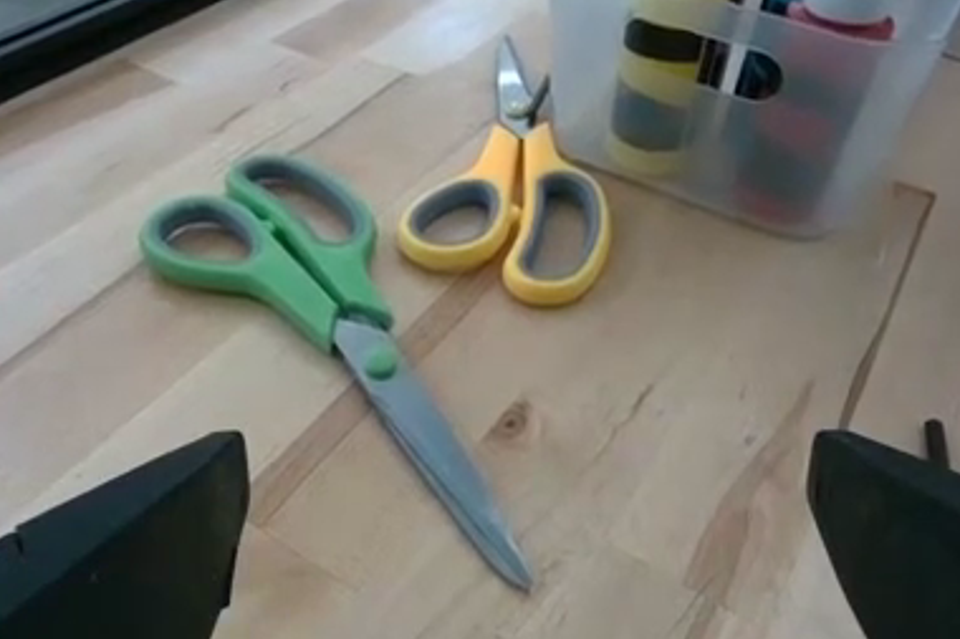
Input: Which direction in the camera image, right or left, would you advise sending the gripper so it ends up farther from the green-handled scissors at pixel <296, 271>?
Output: Right.
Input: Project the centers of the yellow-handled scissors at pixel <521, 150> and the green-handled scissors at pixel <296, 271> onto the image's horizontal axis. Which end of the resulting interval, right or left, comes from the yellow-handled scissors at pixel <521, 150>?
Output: Right.
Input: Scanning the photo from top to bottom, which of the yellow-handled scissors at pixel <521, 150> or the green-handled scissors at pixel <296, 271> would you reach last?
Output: The green-handled scissors.
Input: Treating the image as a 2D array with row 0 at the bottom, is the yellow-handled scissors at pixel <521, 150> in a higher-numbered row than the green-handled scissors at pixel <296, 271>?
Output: Yes.
